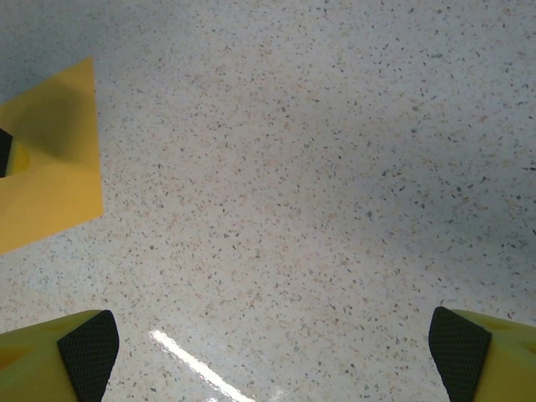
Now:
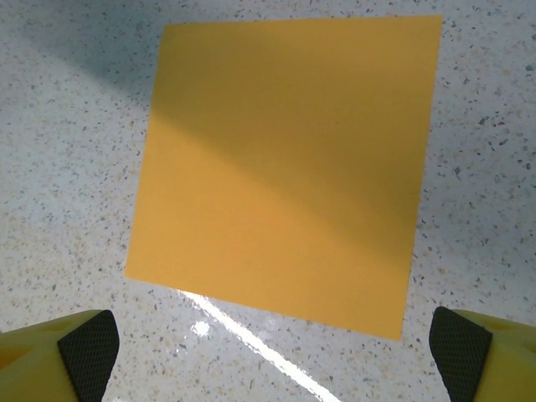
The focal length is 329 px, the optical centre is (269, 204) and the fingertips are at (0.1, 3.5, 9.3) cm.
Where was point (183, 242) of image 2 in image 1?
[155, 292]
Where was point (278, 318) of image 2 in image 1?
[234, 355]
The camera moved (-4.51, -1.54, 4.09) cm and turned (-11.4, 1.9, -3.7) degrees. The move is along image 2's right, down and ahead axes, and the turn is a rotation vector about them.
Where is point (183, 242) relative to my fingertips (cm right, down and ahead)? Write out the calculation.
Match in image 1: (155, 292)
Lens distortion: small
With the camera's turn undone = (155, 292) rotated by (11.4, -1.9, 3.7) degrees = (143, 218)
Parallax in x = 143 - 183 = -40 px
Pixels from centre = 143 - 269 = -126 px
Depth = (focal length * move right - pixels from centre * move ahead) / parallax = (329 * (-4.51) - (-126) * 4.09) / (-40) = (-1483.79 - (-515.34)) / (-40) = -968.45 / (-40) = 24.2 cm
Right of the camera = (x - centre x) * depth / focal length = (183 - 269) * 24.2 / 329 = -6.3 cm
Down from the camera = (y - centre y) * depth / focal length = (242 - 204) * 24.2 / 329 = 2.8 cm
Offset = (right, down, depth) - fingertips = (-6.3, 2.8, 24.2) - (0.1, 3.5, 9.3) = (-6.4, -0.7, 14.9) cm
Between the fingers? no
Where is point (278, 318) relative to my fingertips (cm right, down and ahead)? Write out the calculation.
Match in image 1: (234, 355)
Lens distortion: small
With the camera's turn undone = (234, 355) rotated by (11.4, -1.9, 3.7) degrees = (219, 279)
Parallax in x = 219 - 278 = -59 px
Pixels from centre = 219 - 269 = -50 px
Depth = (focal length * move right - pixels from centre * move ahead) / parallax = (329 * (-4.51) - (-50) * 4.09) / (-59) = (-1483.79 - (-204.5)) / (-59) = -1279.29 / (-59) = 21.7 cm
Right of the camera = (x - centre x) * depth / focal length = (278 - 269) * 21.7 / 329 = 0.6 cm
Down from the camera = (y - centre y) * depth / focal length = (318 - 204) * 21.7 / 329 = 7.5 cm
Offset = (right, down, depth) - fingertips = (0.6, 7.5, 21.7) - (0.1, 3.5, 9.3) = (0.5, 4.0, 12.4) cm
Between the fingers? no
